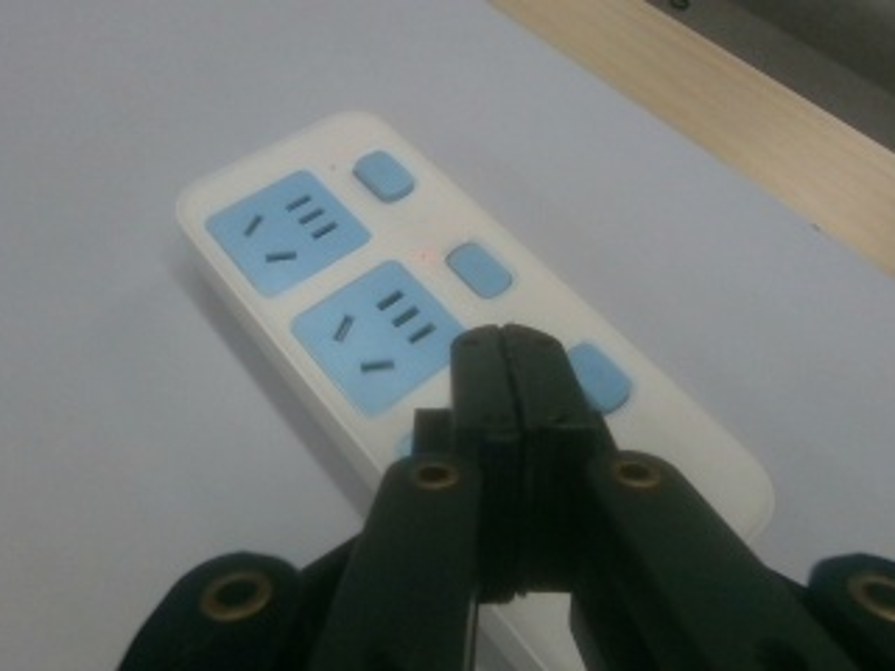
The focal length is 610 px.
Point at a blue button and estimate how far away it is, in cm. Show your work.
Pixel: (474, 264)
Edge pixels: (458, 250), (500, 291)
Size in the image = √((500 − 458)² + (291 − 250)²) = 59 px
Actual size ≈ 1.7 cm
Depth = focal length × actual size / size in the image = 610 × 1.7 / 59 = 17.6 cm
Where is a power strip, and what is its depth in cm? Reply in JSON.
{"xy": [362, 264], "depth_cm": 16.6}
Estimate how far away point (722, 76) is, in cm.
30.2
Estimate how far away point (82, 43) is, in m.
0.242
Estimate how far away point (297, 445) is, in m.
0.171
